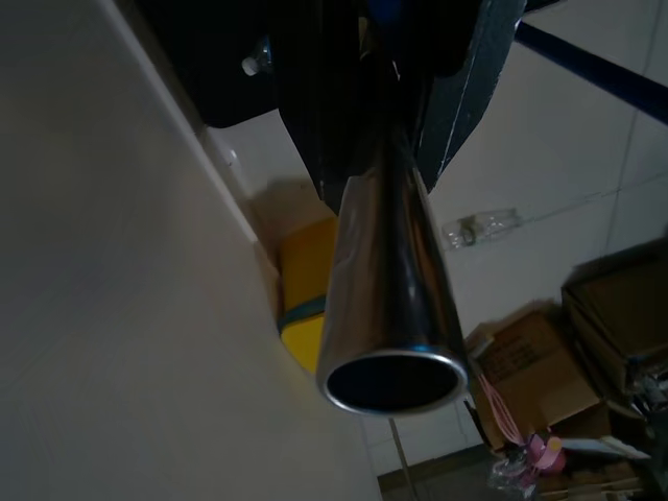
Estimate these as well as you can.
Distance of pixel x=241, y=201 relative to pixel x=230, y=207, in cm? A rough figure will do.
approx. 5 centimeters
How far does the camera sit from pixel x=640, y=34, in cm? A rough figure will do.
approx. 81 centimeters
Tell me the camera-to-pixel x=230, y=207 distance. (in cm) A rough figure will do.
approx. 77 centimeters
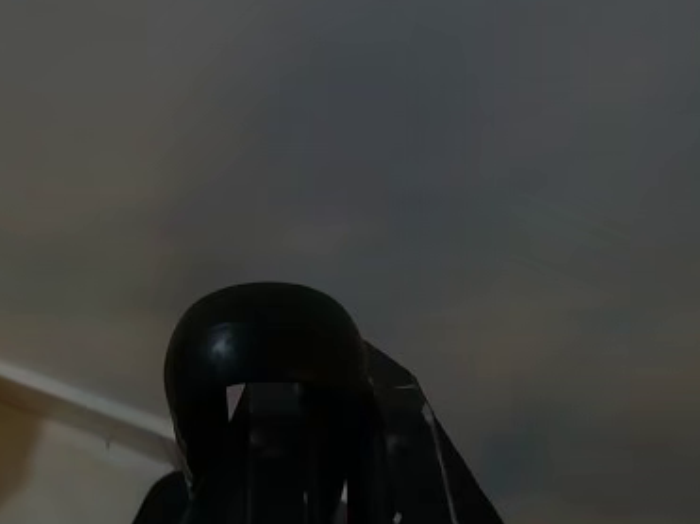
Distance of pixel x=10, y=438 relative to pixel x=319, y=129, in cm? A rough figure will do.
approx. 66 centimeters
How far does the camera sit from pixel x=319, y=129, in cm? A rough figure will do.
approx. 36 centimeters
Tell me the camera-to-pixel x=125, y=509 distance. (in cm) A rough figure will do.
approx. 79 centimeters
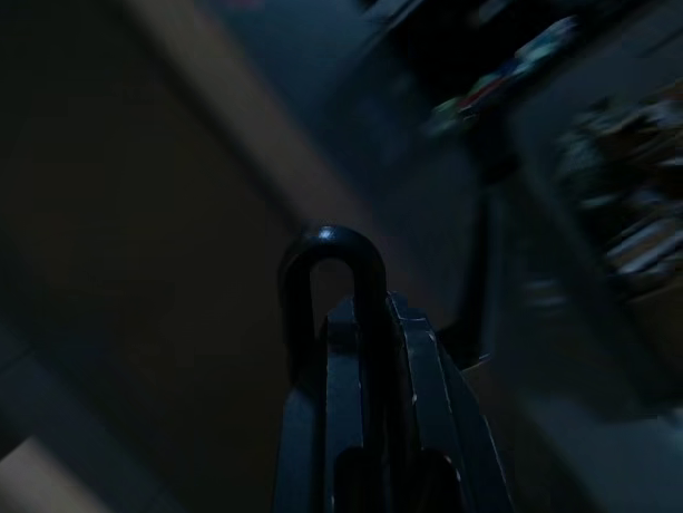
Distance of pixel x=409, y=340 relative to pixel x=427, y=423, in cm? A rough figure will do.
approx. 2 centimeters
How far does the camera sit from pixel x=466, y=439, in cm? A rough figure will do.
approx. 7 centimeters
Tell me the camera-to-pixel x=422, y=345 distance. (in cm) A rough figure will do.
approx. 8 centimeters
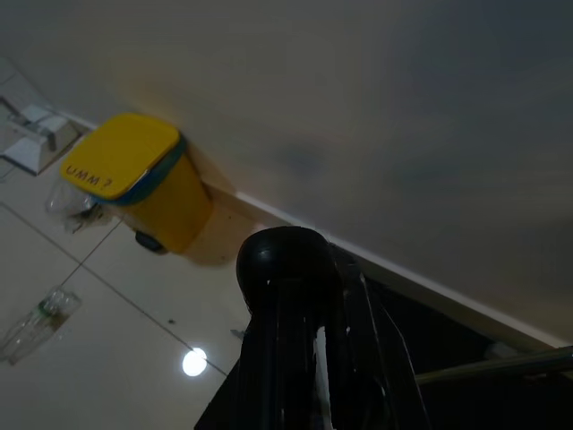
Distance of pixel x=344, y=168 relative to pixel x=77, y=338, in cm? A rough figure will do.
approx. 73 centimeters
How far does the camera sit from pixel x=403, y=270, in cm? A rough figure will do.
approx. 68 centimeters
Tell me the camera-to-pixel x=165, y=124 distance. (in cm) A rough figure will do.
approx. 77 centimeters
